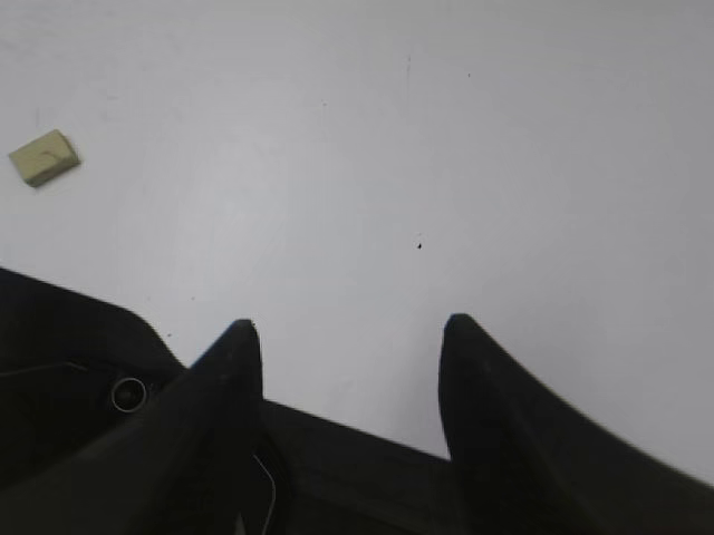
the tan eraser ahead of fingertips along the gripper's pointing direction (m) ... 0.22
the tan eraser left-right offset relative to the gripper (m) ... left 0.18
